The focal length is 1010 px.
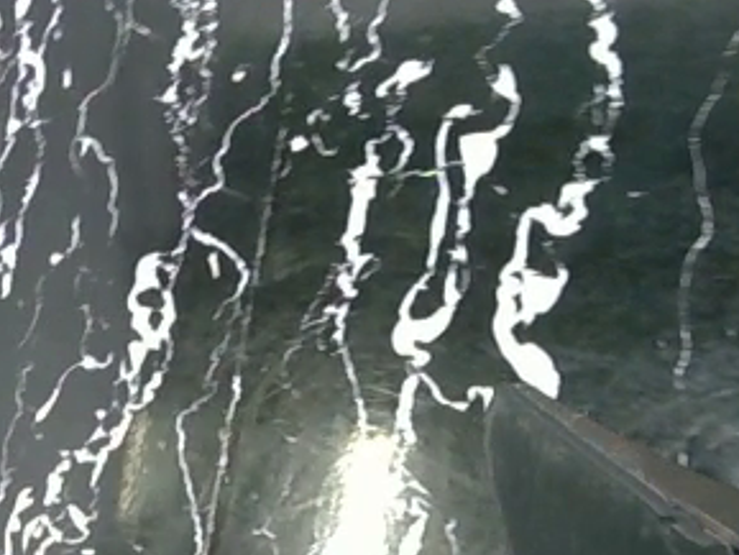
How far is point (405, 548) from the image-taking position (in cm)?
38.6

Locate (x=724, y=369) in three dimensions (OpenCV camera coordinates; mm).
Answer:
(118, 31, 360)

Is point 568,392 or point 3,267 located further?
point 3,267

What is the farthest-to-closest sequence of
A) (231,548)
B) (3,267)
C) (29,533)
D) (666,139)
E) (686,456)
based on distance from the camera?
1. (3,267)
2. (29,533)
3. (231,548)
4. (666,139)
5. (686,456)

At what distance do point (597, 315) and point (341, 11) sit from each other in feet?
0.575

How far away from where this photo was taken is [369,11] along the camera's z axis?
1.448 feet

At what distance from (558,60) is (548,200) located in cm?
5.7

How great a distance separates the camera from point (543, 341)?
384 millimetres

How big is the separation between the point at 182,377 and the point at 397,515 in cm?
11.4

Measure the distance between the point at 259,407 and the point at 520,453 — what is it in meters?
0.290

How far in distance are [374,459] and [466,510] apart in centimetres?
4.1

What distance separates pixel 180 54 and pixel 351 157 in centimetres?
11.0

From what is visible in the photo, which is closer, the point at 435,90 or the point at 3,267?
the point at 435,90

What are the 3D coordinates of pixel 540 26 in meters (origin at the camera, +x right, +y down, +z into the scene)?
(0.066, -0.099, 0.411)

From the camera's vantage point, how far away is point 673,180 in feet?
1.247

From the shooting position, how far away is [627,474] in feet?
0.357

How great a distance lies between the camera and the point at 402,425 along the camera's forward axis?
1.302 feet

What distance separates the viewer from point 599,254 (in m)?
0.384

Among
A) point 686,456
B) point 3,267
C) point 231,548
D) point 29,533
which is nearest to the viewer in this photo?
point 686,456

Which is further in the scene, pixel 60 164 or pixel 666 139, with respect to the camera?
pixel 60 164

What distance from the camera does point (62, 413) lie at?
457 millimetres

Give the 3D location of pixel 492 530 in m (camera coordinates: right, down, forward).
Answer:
(0.044, 0.092, 0.376)

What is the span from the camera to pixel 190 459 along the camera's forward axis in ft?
1.403
